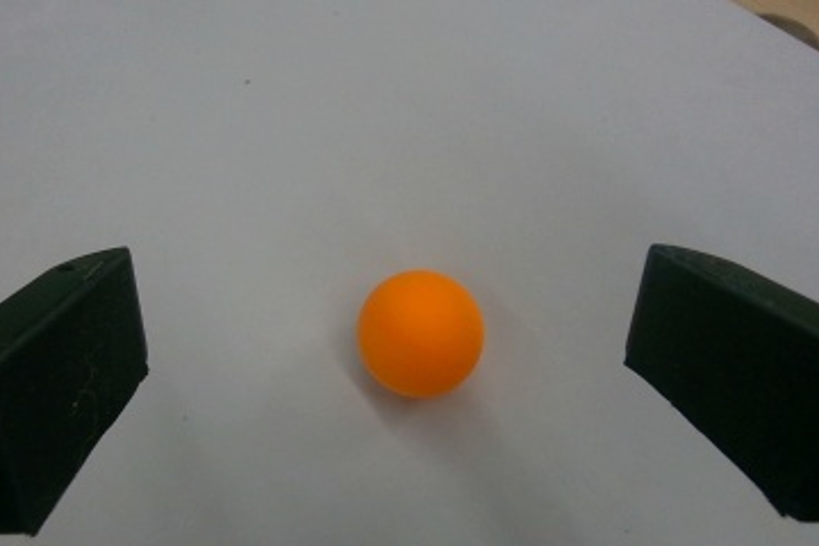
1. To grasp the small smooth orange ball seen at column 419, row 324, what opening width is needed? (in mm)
38mm
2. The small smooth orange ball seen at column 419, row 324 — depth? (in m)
0.142m
